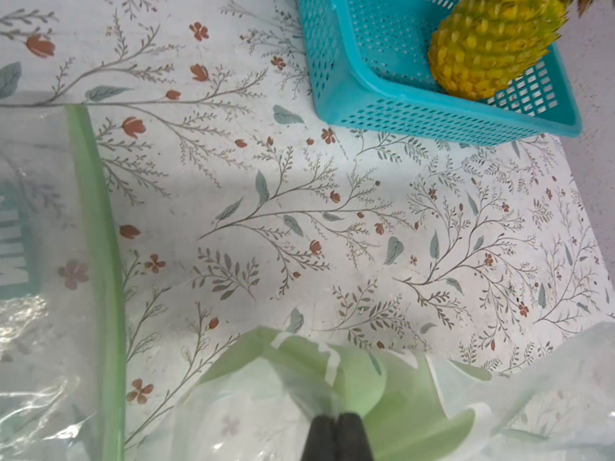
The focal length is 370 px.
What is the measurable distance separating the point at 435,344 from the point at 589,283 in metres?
0.333

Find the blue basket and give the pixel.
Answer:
(414, 112)

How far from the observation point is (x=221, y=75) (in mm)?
326

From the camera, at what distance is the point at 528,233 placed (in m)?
0.459

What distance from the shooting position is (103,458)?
0.735 feet

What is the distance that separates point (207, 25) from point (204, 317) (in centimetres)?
23.3

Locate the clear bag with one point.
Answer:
(589, 412)

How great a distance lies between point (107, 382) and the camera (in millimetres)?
235

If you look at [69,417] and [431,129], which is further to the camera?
[431,129]

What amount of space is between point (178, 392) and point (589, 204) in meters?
0.728

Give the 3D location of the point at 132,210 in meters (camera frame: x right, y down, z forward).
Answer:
(-0.117, -0.013, 0.267)

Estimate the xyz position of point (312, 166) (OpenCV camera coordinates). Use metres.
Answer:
(0.005, -0.055, 0.341)

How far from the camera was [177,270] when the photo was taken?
0.269 m

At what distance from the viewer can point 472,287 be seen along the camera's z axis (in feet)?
1.276

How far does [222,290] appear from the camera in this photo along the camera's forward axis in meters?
0.278

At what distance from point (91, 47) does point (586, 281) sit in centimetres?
63.6

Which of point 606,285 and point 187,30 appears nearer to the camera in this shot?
point 187,30

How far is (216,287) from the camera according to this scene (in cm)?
27.7

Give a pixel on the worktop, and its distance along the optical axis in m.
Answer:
(299,215), 0.322 m

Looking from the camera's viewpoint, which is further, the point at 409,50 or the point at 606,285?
the point at 606,285
